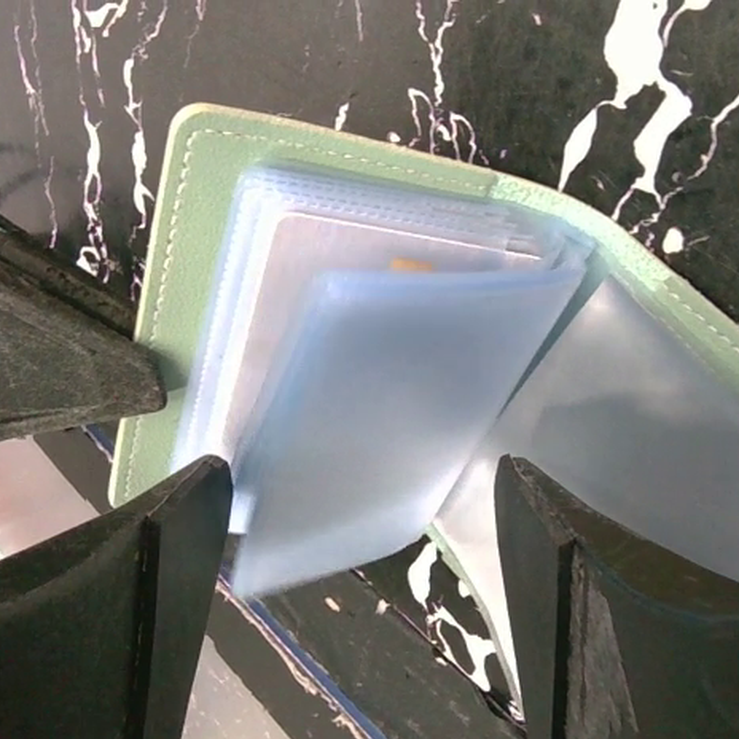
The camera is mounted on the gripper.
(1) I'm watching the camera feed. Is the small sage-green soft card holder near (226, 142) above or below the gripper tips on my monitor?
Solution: Above.
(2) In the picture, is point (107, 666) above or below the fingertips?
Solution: Below.
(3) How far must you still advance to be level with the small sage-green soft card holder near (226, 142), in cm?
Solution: 1.7 centimetres.
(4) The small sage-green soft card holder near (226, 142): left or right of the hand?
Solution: Left.
